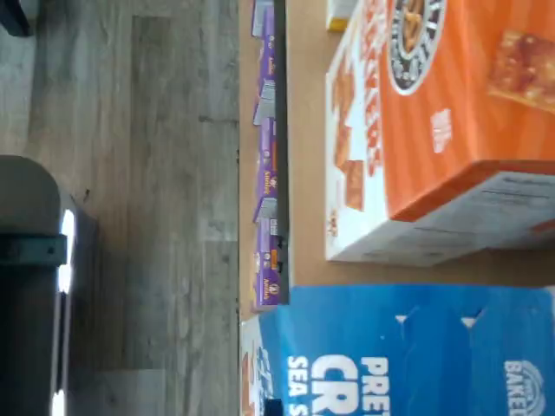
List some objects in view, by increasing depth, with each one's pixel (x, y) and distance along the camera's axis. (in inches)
1. orange cracker box: [440, 145], 7.0 in
2. small purple box: [267, 289], 31.5 in
3. small purple box: [266, 207], 35.3 in
4. small purple box: [264, 103], 38.3 in

